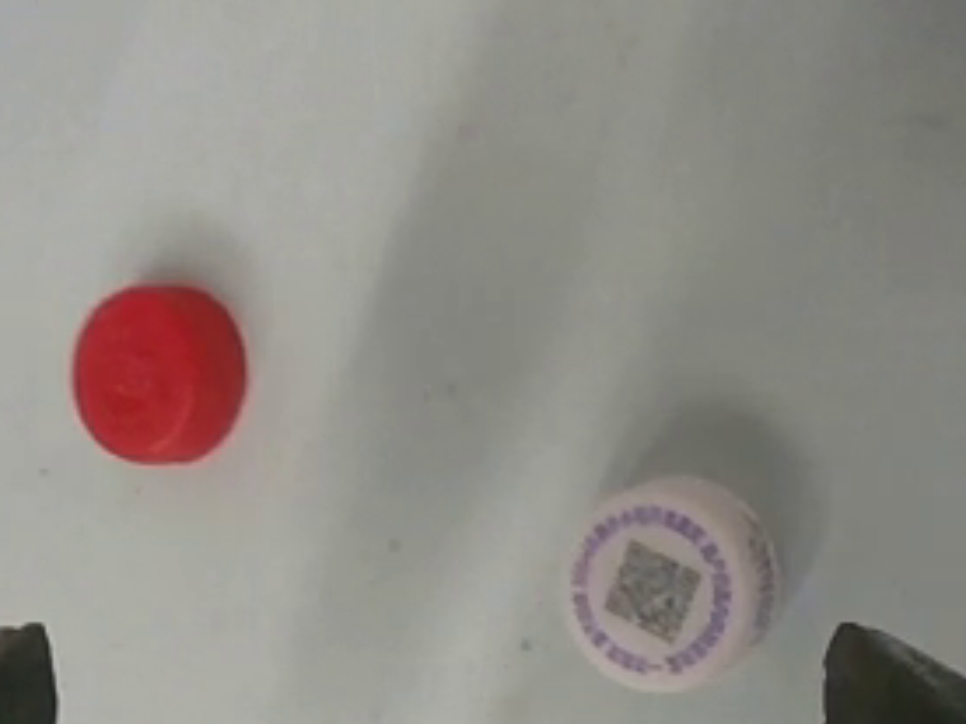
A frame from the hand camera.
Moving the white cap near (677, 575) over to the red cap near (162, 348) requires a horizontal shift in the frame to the left.
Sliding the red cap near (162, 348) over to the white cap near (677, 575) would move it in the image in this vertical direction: down.
